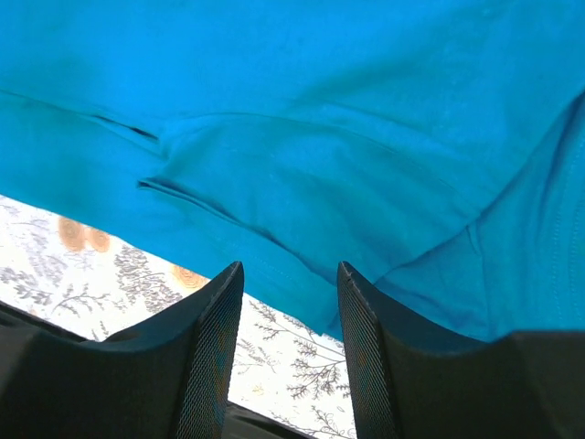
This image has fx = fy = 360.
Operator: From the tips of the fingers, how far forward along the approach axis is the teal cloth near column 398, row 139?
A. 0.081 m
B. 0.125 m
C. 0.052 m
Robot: A
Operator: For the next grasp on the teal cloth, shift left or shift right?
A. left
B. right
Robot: B
